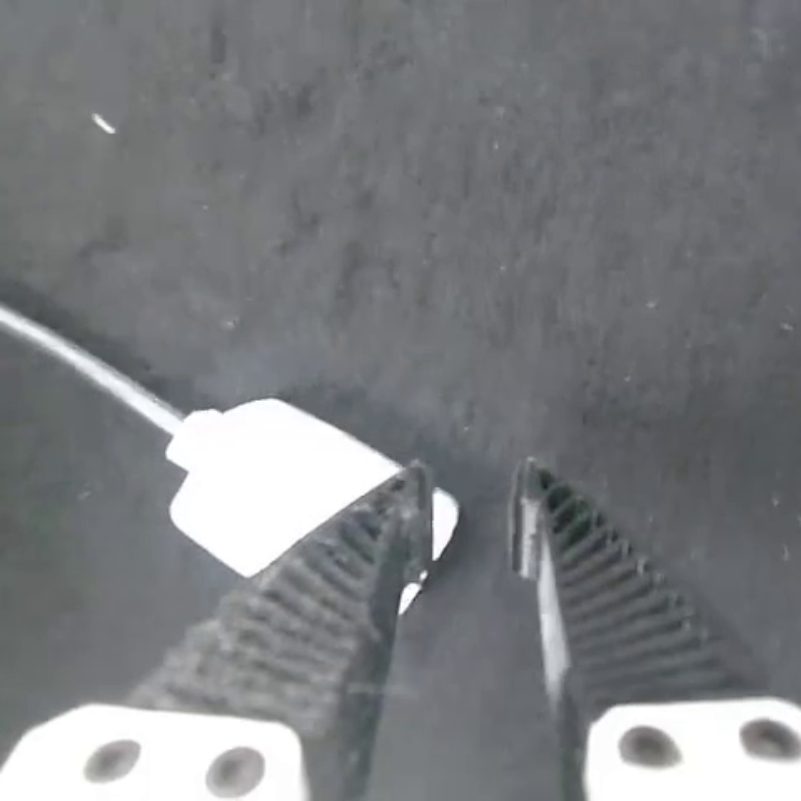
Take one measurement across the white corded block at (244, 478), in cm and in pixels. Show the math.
Actual size ~ 3.4 cm
Edges: (178, 526), (323, 422)
Size in the image = sqrt((323 - 178)**2 + (526 - 422)**2) = 178 px
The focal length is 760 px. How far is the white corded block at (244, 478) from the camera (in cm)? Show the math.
Depth = focal length * actual size / size in the image = 760 * 3.4 / 178 = 14.5 cm
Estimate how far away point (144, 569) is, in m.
0.165
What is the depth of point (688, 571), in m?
0.162
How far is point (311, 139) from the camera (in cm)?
15.3
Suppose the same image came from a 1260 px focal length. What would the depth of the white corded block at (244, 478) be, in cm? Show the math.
Depth = focal length * actual size / size in the image = 1260 * 3.4 / 178 = 24.1 cm
